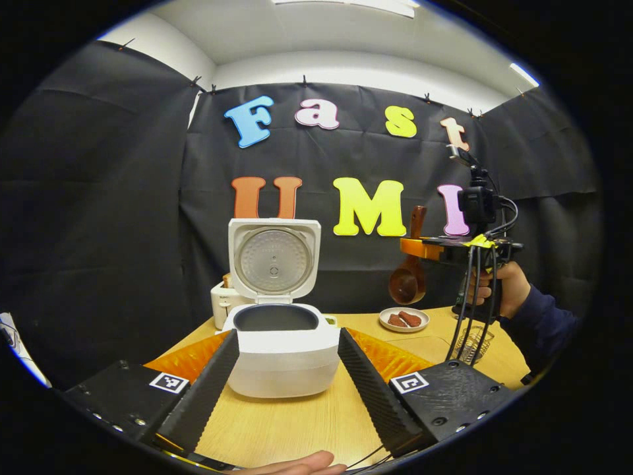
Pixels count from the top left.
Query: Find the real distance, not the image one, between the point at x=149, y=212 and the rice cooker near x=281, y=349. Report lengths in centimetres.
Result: About 76.5 centimetres, straight-line.
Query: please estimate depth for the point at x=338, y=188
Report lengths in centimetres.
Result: Depth: 90.1 centimetres.
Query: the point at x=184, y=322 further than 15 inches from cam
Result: yes
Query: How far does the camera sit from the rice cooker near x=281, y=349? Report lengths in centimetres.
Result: 25.7 centimetres.
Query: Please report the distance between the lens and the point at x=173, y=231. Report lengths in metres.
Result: It's roughly 0.743 metres from the lens.
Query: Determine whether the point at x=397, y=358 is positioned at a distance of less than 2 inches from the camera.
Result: no
